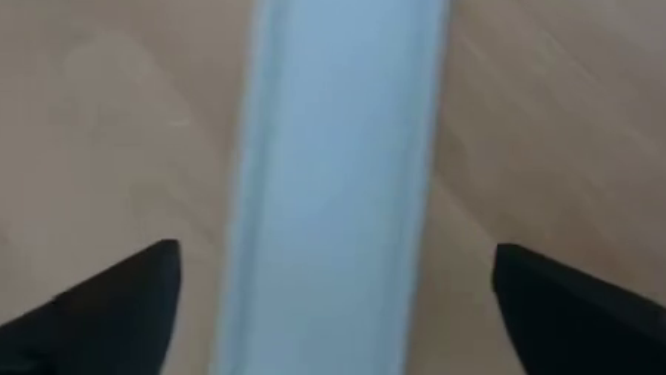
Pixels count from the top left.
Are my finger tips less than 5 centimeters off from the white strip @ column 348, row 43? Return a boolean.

false

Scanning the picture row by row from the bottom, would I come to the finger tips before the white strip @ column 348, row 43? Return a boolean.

true

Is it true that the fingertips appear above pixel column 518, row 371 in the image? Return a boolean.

true

